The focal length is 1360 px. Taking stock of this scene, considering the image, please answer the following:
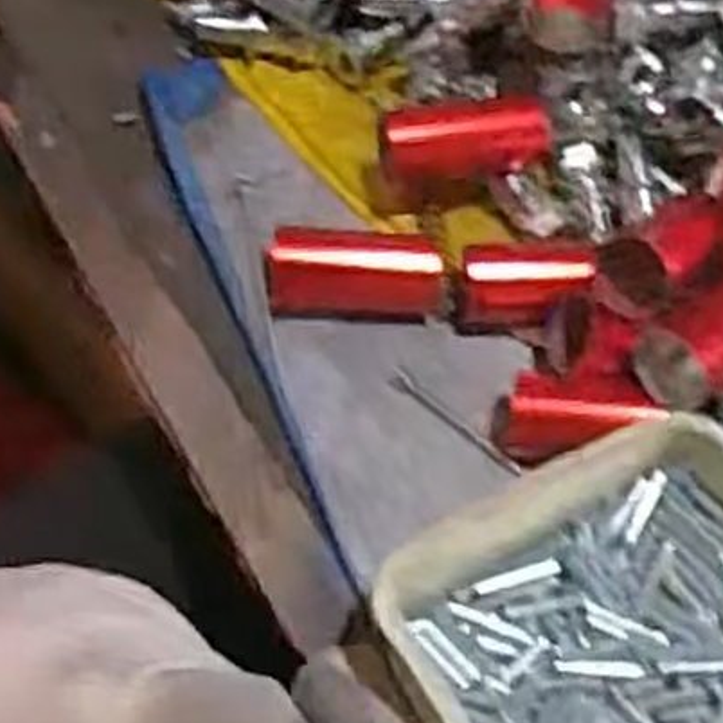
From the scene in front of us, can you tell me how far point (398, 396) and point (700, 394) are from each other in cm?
10.8

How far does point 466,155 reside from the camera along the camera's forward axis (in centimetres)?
52.2

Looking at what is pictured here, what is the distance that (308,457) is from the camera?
483mm

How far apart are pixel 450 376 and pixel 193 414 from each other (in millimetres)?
95

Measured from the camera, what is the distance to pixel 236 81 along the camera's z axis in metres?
0.571

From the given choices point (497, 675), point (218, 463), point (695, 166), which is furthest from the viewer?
point (695, 166)

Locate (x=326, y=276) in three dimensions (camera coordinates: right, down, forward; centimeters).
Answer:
(-1.3, -3.1, 50.4)

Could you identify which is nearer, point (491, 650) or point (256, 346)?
point (491, 650)

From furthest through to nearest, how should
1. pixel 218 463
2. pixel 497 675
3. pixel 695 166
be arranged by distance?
1. pixel 695 166
2. pixel 218 463
3. pixel 497 675

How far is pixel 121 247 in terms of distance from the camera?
20.76 inches

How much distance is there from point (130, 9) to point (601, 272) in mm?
237

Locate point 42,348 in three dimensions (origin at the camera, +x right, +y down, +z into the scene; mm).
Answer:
(-217, -9, 938)

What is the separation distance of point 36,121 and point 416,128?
15.5 centimetres

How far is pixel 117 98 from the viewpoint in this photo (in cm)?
55.7

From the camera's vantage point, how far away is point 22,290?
2.969ft

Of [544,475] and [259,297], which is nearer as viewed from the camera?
[544,475]

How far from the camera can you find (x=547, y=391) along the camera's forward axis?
472 millimetres

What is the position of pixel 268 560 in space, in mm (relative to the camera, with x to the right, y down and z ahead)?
(-32, 68, 468)

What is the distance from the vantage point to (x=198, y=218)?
1.742 ft

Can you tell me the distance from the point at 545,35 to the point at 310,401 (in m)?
0.171

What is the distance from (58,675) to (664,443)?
0.748 ft

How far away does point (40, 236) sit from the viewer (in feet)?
2.879

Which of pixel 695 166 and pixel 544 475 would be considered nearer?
pixel 544 475
